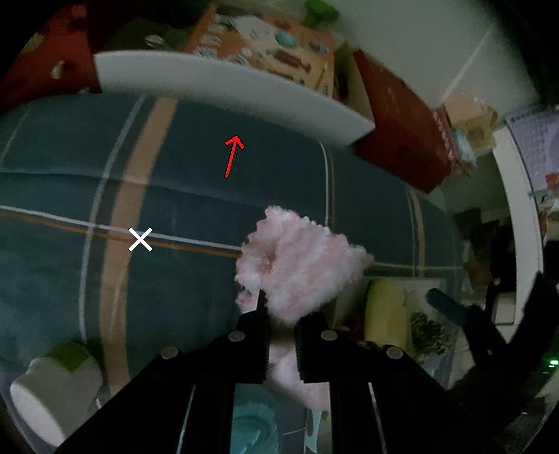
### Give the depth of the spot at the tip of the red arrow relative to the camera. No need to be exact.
22 cm.

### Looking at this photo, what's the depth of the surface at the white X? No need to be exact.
16 cm.

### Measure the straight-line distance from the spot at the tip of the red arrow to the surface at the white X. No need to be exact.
15 cm.

